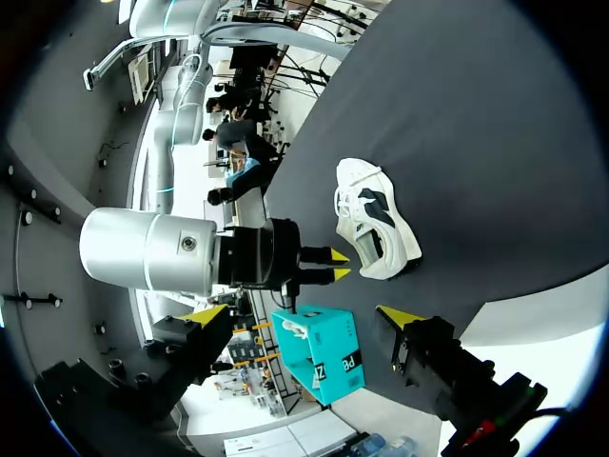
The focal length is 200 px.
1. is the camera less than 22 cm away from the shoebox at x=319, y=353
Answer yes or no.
No
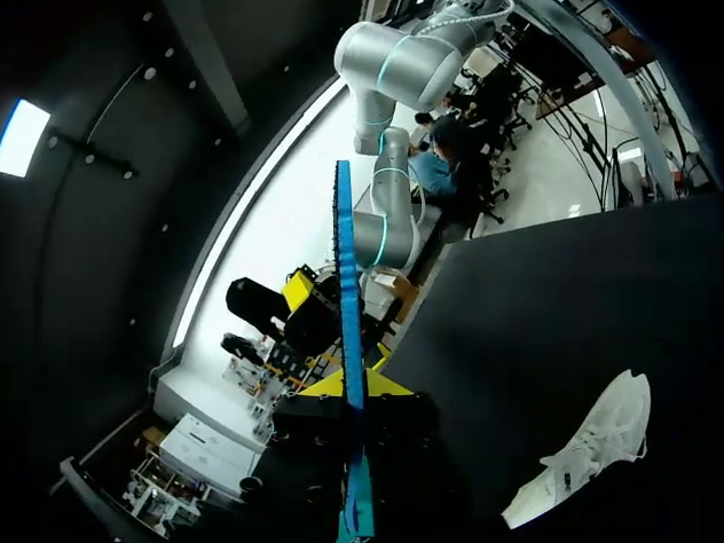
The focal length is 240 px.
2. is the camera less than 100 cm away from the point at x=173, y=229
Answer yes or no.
No
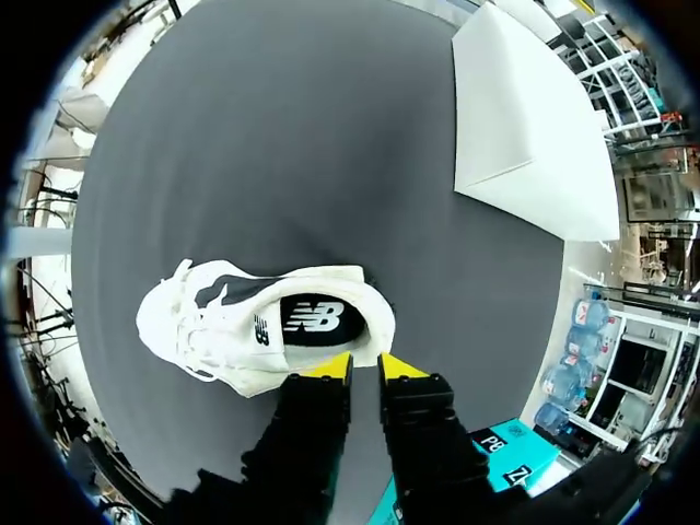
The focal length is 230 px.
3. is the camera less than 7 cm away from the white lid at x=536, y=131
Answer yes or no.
No
